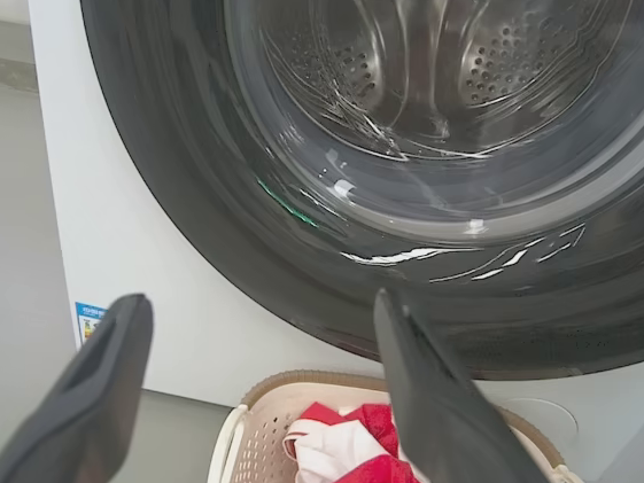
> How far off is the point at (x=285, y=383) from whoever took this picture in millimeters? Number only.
533
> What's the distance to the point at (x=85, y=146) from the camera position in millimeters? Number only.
462
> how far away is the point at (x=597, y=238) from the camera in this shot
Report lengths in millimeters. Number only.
444
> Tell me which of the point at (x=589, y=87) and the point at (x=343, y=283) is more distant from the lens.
point at (x=343, y=283)
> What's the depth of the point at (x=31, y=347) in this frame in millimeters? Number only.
639
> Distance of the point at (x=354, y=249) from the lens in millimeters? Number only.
484
